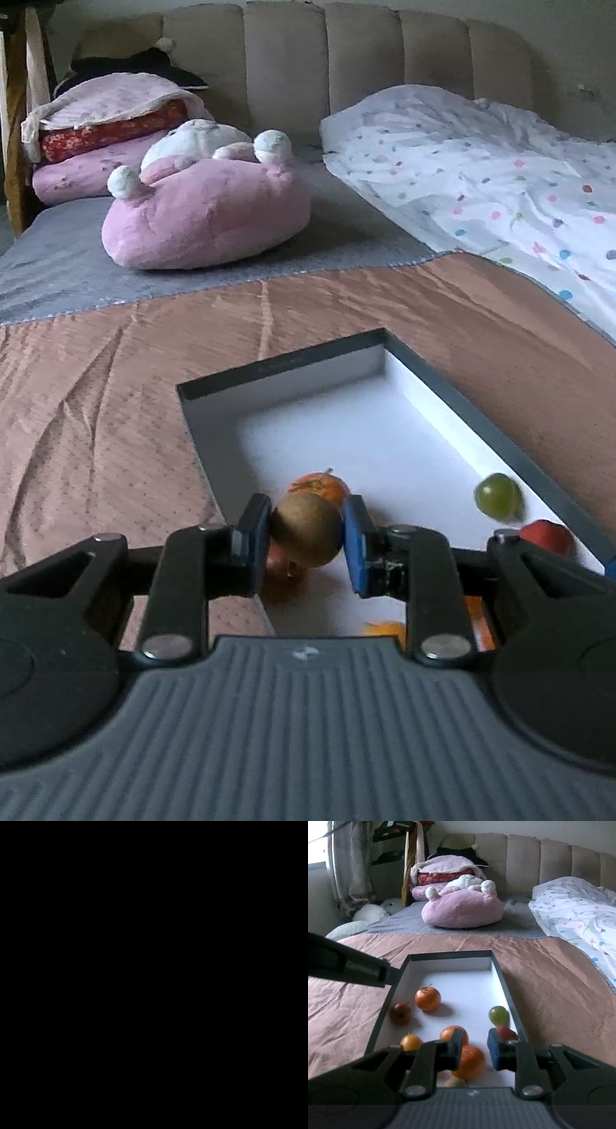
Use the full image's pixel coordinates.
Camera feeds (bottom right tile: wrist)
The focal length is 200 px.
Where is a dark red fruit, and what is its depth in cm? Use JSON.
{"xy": [400, 1013], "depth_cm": 26.7}
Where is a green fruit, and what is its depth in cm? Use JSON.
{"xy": [498, 1014], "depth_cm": 27.2}
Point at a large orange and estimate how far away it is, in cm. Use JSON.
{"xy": [471, 1062], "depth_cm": 19.0}
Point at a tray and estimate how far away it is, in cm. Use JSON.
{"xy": [449, 955], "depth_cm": 40.5}
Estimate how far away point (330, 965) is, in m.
0.077
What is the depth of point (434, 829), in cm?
160.1
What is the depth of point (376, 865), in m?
1.537
